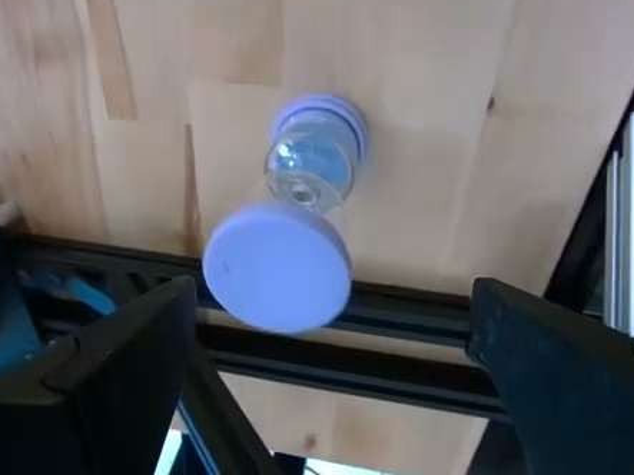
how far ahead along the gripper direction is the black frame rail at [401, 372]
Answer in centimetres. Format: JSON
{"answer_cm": 12.7}
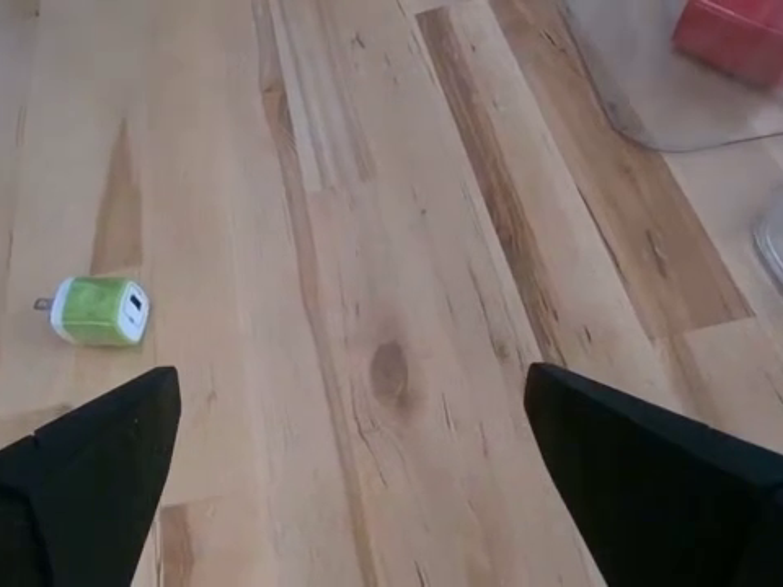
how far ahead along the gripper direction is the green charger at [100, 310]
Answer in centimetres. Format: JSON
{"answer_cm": 13.1}
